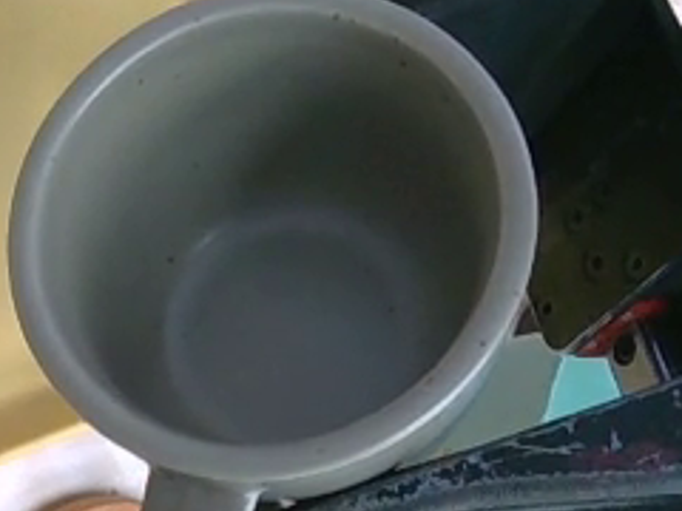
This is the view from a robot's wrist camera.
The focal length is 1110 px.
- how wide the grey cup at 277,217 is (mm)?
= 66
